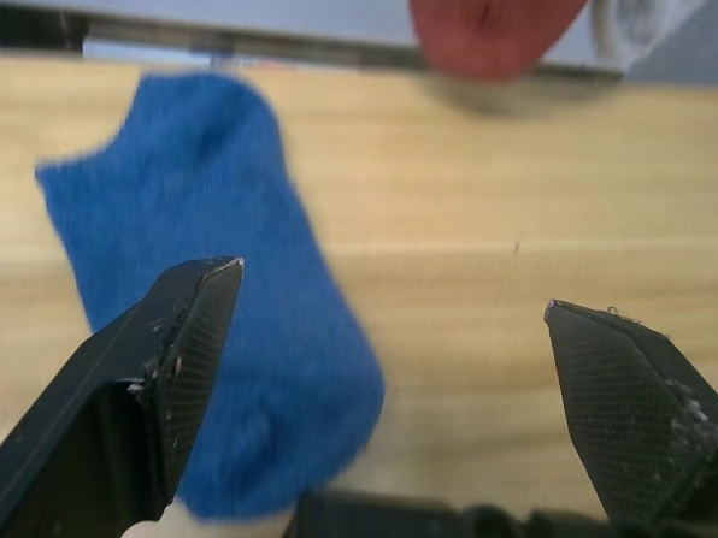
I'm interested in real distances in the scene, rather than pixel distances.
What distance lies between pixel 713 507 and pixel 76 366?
8.6 cm

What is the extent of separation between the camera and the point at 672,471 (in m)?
0.066

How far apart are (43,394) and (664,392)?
0.276 feet

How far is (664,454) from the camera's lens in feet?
0.221

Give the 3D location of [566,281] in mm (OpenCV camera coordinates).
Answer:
(99, 6, 229)

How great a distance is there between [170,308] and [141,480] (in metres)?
0.024

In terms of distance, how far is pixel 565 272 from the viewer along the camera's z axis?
231 millimetres

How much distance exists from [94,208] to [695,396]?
7.47 inches

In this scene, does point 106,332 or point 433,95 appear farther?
point 433,95

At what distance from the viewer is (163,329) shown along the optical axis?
6.8cm

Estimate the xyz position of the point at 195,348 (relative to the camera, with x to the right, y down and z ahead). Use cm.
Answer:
(-2.5, 1.2, 7.4)

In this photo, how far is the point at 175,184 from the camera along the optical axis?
0.188 metres

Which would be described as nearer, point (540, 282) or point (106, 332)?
point (106, 332)

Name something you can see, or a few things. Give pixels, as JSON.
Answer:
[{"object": "blue sock", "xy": [274, 306]}]

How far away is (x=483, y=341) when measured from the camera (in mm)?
199

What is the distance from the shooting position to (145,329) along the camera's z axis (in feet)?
0.224

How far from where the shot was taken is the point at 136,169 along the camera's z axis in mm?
188
